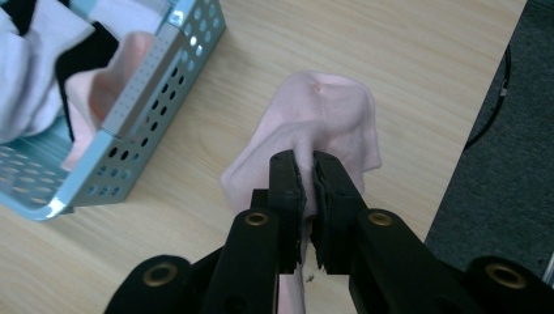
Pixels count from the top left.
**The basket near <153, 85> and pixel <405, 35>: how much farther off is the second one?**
~7.5 centimeters

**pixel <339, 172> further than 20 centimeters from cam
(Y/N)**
N

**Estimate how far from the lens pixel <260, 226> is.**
~6.8 centimeters

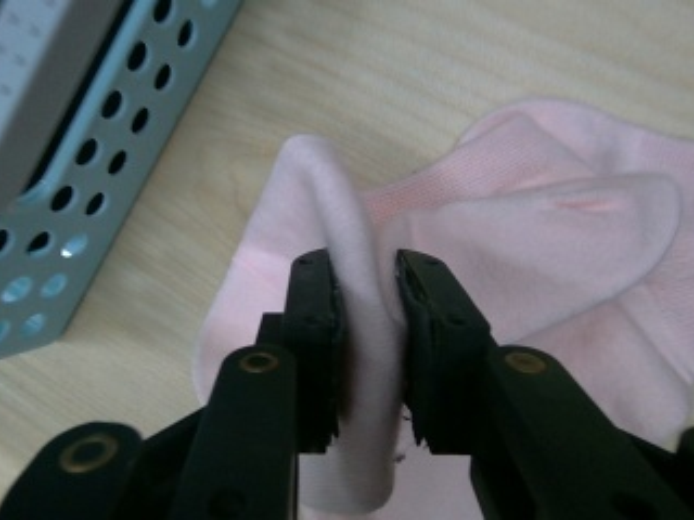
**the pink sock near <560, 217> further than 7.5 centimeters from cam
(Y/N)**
Y

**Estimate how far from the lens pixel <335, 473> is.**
~9.0 centimeters

